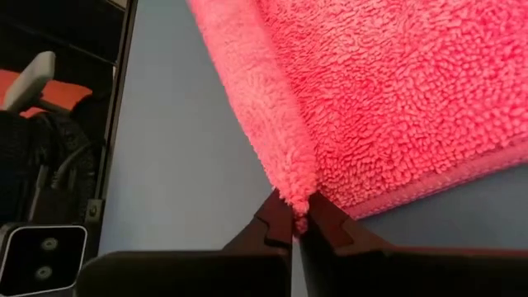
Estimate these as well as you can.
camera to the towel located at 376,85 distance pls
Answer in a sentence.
The image puts the towel located at 376,85 at a depth of 0.102 m.
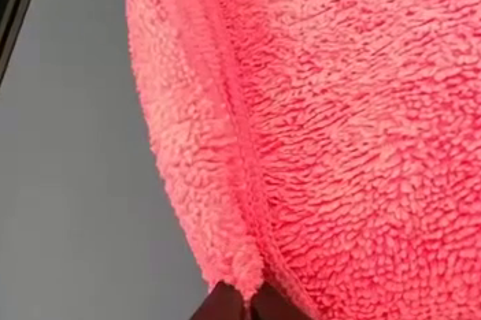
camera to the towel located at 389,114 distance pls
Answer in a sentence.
The image puts the towel located at 389,114 at a depth of 0.115 m.
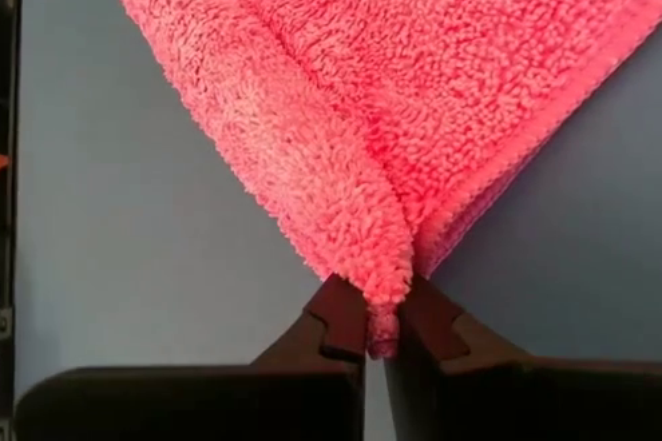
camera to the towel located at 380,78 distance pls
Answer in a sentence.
The image puts the towel at a depth of 0.122 m.
